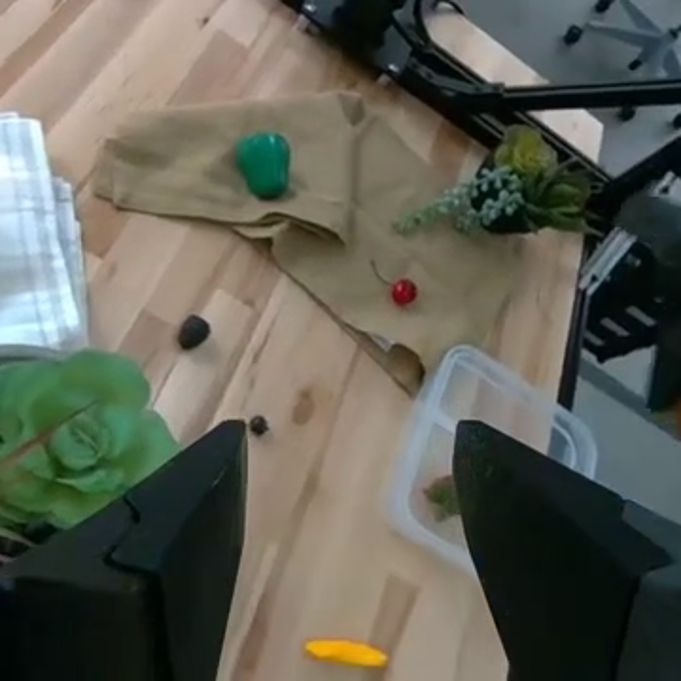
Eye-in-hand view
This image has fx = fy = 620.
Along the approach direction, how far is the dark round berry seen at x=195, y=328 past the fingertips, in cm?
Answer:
approximately 35.3 cm
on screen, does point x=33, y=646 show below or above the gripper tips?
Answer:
below
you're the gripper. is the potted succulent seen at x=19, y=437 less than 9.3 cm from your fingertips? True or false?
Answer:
false
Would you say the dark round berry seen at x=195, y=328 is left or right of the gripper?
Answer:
left
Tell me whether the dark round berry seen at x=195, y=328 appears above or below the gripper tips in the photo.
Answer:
above
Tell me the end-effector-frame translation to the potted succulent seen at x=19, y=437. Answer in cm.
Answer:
left by 13.7 cm, then down by 7.4 cm, then forward by 14.2 cm
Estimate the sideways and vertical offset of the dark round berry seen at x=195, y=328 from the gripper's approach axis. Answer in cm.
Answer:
left by 9.7 cm, then down by 9.3 cm
